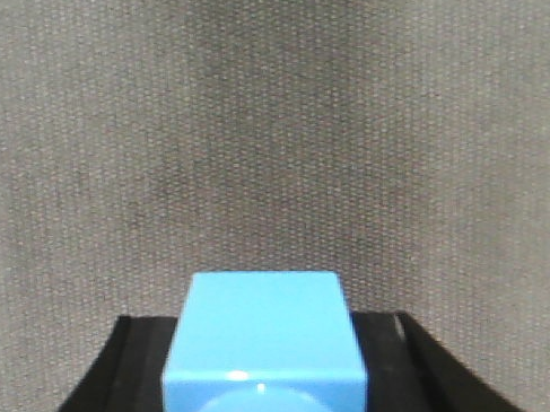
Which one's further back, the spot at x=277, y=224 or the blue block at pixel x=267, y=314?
the spot at x=277, y=224

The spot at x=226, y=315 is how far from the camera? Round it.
approx. 9 cm

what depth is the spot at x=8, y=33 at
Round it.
approx. 17 cm

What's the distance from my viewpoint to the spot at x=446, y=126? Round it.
approx. 17 cm

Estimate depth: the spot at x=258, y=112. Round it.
approx. 17 cm

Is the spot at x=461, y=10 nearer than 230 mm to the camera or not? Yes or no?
yes

